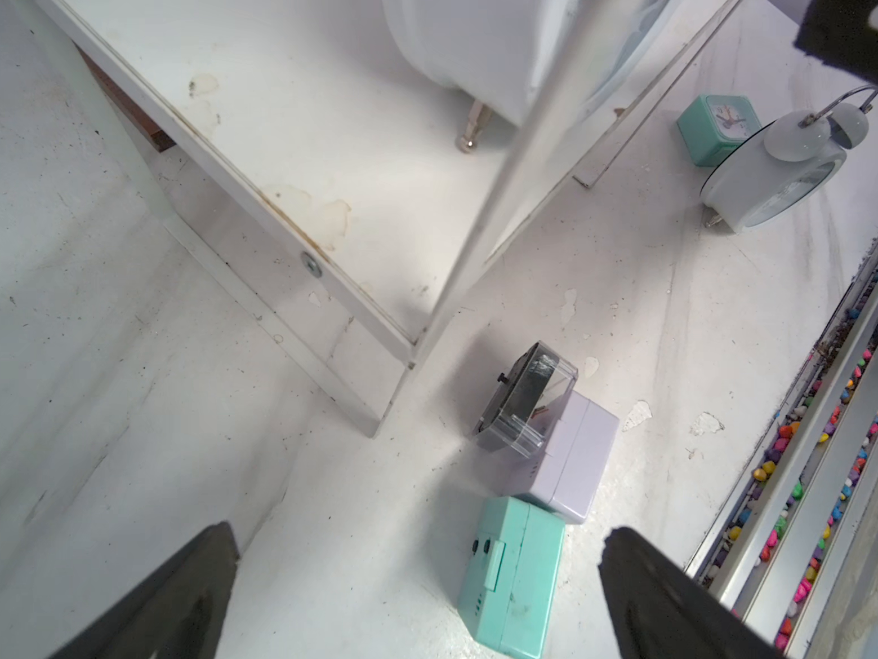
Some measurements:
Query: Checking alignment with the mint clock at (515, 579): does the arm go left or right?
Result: Right.
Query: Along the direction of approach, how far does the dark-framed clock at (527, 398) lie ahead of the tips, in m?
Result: 0.110 metres forward.
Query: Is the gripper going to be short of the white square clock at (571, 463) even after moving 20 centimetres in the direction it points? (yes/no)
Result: No.
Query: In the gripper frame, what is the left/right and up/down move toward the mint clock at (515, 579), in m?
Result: To line the gripper up with the mint clock at (515, 579) in its own frame, it should move 0.042 metres right and 0.086 metres down.
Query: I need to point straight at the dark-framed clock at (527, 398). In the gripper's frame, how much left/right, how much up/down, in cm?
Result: To center the dark-framed clock at (527, 398) on the tool axis, the gripper moves 5.7 centimetres right and 3.6 centimetres down.
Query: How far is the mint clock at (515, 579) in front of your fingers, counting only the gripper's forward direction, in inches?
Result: 1.8 inches more.
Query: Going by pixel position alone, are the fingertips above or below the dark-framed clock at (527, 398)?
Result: In the photo, the fingertips are below the dark-framed clock at (527, 398).
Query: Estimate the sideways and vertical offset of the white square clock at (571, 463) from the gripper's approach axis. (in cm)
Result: Move the gripper 7.7 centimetres right and 5.8 centimetres down.
